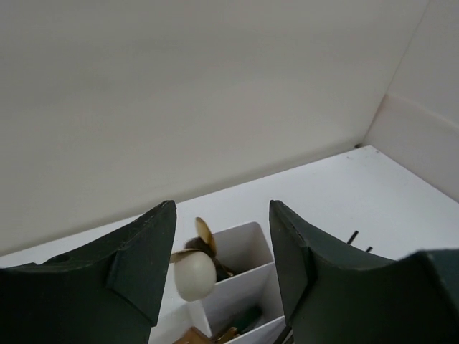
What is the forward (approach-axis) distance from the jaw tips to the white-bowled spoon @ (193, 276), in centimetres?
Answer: 0.6
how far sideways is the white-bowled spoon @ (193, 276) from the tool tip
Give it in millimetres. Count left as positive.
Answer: +28
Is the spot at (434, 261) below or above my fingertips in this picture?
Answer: below
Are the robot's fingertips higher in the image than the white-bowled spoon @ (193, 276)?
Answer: yes
